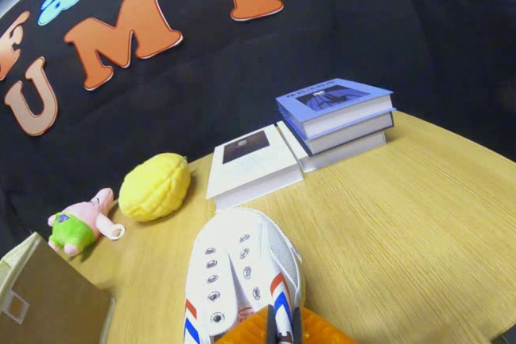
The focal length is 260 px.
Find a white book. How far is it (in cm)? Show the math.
Pixel: (255, 167)
Endpoints: (207, 183), (289, 151)
Size in the image = √((289 − 207)² + (183 − 151)²) = 88 px
True size ≈ 16.2 cm
Distance = focal length × true size ÷ size in the image = 260 × 16.2 ÷ 88 = 47.9 cm
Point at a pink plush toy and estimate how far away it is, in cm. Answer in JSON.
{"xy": [82, 220], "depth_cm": 46.9}
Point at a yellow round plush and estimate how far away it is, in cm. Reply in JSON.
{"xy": [156, 183], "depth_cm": 44.2}
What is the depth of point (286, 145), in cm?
47.9
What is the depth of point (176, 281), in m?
0.317
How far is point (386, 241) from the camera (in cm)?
25.9
